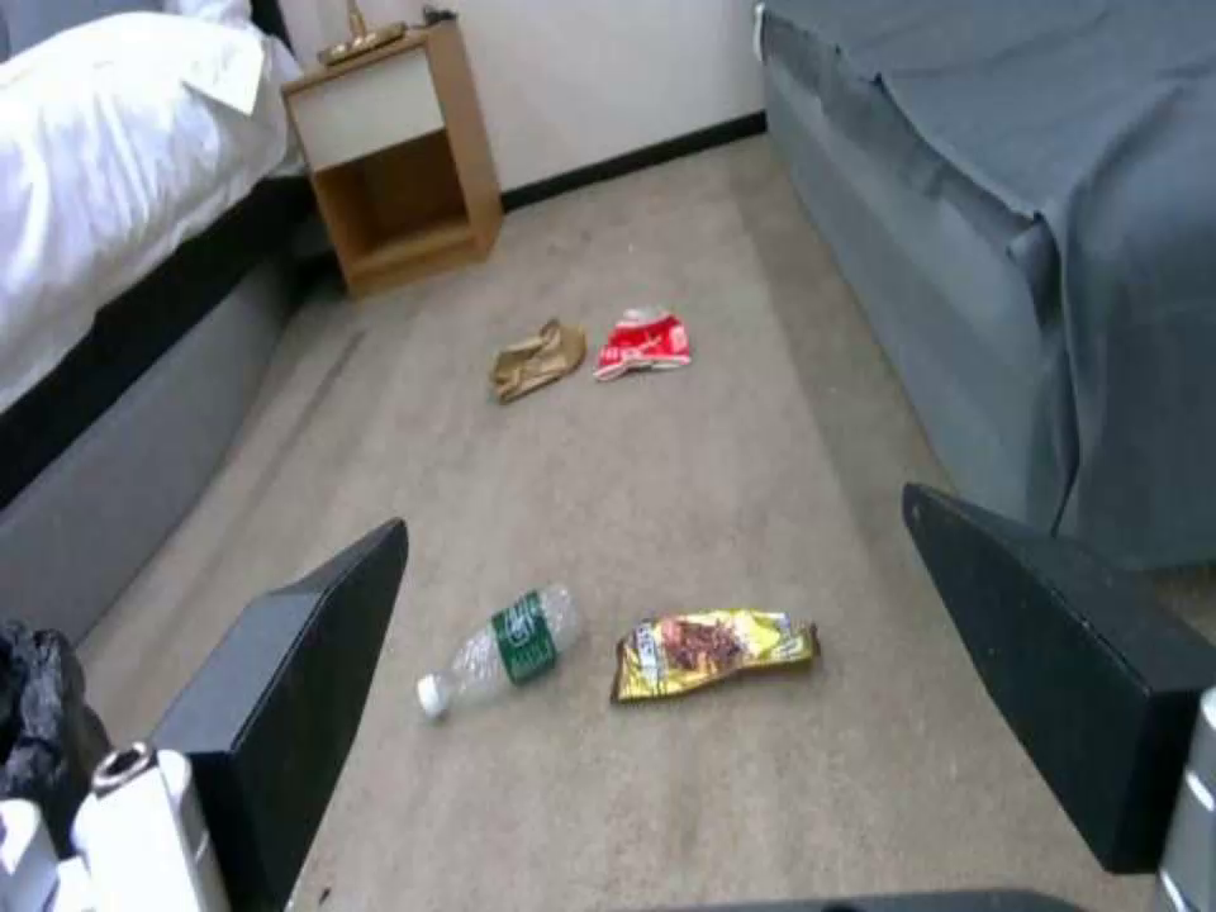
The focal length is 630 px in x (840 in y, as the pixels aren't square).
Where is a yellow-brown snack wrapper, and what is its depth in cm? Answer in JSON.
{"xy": [669, 656], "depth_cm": 63.6}
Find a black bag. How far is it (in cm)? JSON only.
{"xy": [52, 739], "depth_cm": 38.6}
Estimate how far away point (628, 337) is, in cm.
109.6
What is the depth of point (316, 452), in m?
1.179
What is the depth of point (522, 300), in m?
1.425
